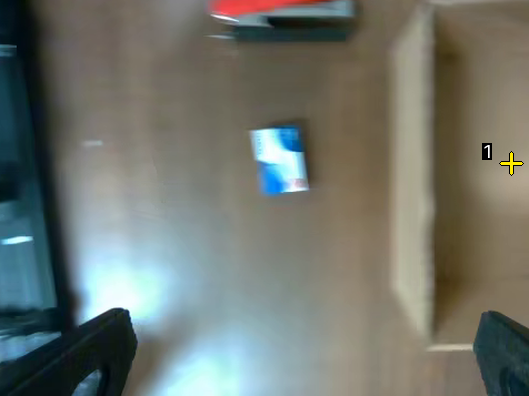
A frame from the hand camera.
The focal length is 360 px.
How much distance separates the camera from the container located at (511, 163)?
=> 29.3 centimetres
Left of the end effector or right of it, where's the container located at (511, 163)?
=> right
